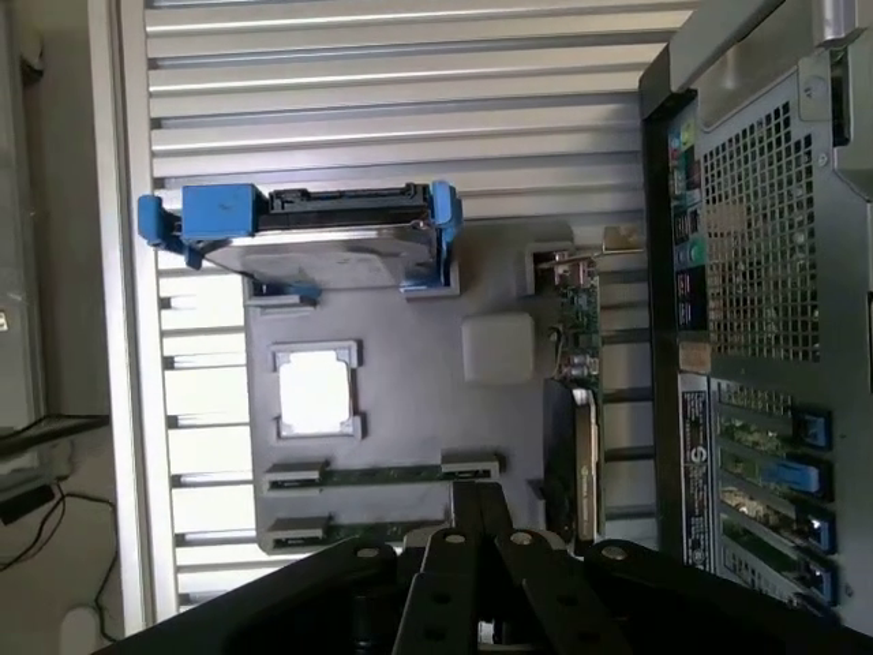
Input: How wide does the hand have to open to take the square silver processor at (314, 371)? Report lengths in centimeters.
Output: roughly 4.7 centimeters
